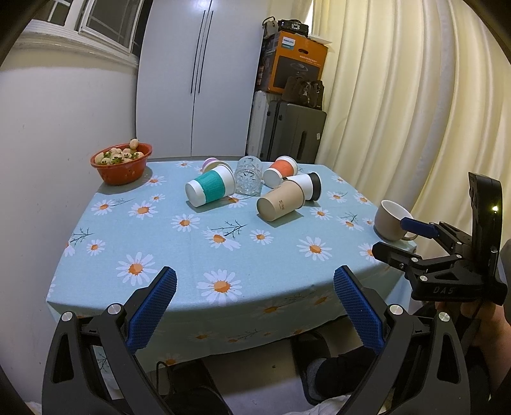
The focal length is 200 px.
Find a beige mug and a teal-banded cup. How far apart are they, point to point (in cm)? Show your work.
Beige mug: pixel (389, 214), depth ≈ 37.1 cm
Teal-banded cup: pixel (215, 183), depth ≈ 39.0 cm
Offset across the image ≈ 38.6 cm
Depth offset = 39.0 − 37.1 = 1.9 cm
Distance = √(offset across the image² + depth offset²) = √(38.6² + 1.9²) = 38.6 cm
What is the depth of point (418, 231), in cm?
19.9
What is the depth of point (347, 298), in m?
0.09
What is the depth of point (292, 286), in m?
0.27
